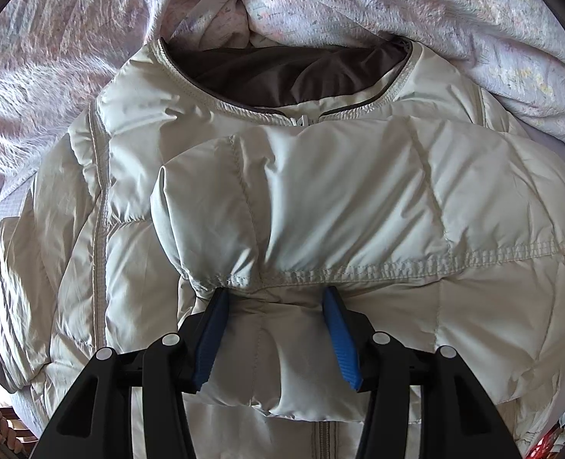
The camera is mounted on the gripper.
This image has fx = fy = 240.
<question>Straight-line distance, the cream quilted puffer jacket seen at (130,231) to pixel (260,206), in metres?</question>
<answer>About 0.087 m, straight-line.</answer>
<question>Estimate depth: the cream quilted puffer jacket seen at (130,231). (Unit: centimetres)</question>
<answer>12.5 cm or so.</answer>
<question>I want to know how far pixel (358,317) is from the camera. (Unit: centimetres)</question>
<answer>I'd estimate 8.6 cm.</answer>
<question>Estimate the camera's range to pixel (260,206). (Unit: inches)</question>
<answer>The camera is 4.1 in from pixel (260,206).</answer>
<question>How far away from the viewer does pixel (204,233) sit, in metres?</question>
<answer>Somewhere near 0.100 m.</answer>
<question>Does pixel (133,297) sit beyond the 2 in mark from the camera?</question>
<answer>yes</answer>
